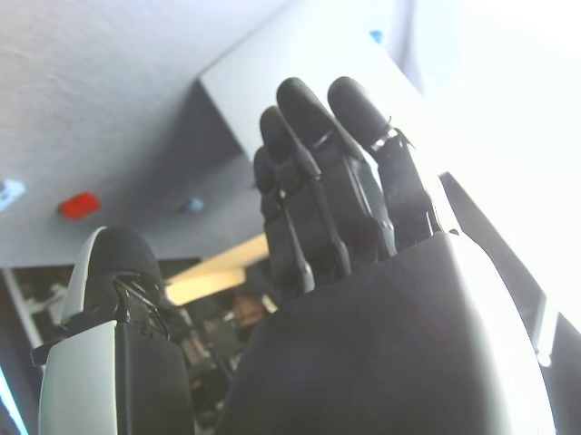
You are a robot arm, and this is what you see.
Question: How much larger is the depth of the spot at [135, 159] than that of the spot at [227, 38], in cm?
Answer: Around 6.9 centimeters.

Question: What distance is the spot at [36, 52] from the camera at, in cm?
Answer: Around 18.9 centimeters.

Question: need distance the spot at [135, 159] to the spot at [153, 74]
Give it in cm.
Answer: Around 11.4 centimeters.

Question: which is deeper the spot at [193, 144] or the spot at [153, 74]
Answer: The spot at [193, 144].

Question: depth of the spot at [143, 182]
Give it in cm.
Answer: Around 37.6 centimeters.

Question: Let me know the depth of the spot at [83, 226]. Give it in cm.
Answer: Around 38.3 centimeters.

